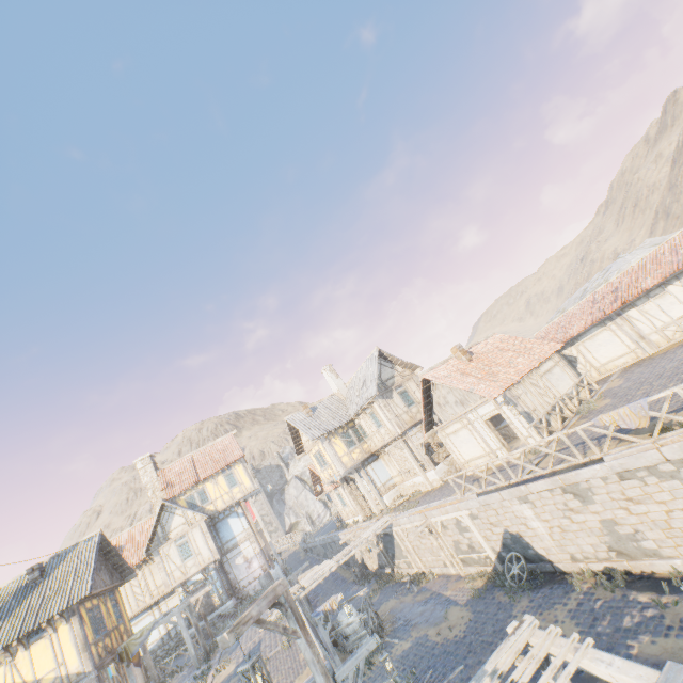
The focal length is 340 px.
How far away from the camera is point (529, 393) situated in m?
17.0

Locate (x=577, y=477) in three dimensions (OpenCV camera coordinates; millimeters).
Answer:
(7609, 4380, 10992)

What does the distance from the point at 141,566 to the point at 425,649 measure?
77.0 feet

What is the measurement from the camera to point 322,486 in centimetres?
3291

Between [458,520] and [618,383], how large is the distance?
10.9 metres

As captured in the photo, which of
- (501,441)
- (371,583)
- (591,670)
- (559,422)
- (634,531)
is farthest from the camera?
(371,583)

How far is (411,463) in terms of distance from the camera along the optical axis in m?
24.1

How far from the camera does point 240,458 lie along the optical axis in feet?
99.7

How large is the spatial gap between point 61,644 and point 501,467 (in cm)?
2183

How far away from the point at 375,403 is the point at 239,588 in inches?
722

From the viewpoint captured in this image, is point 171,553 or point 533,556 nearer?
point 533,556

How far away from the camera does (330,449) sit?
83.6 feet

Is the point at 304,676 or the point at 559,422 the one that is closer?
the point at 304,676

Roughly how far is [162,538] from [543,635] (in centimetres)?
2898

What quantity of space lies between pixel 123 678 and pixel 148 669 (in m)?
2.97

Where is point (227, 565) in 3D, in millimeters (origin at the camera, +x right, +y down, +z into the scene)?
(-9080, 17861, 27281)

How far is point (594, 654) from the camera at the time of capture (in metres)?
5.21

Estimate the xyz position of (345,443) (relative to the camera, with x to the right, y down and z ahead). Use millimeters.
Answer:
(286, 7801, 26141)

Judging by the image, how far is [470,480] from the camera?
721 inches

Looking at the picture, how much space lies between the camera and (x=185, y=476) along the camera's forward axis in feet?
97.4

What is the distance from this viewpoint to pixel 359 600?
22.8m

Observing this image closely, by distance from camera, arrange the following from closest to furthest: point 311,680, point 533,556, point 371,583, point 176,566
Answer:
point 311,680 < point 533,556 < point 371,583 < point 176,566
